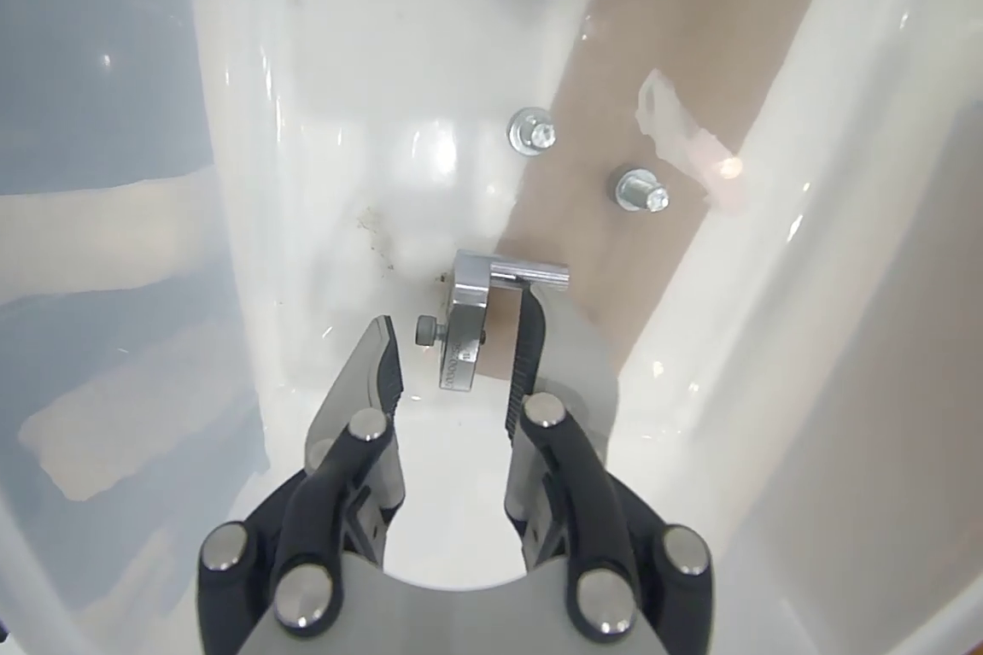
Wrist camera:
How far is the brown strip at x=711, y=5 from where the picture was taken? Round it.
Somewhere near 10 centimetres.
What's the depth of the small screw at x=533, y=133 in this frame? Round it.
The small screw at x=533, y=133 sits about 12 centimetres away.
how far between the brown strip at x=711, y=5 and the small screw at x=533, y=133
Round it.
My estimate is 6 centimetres.
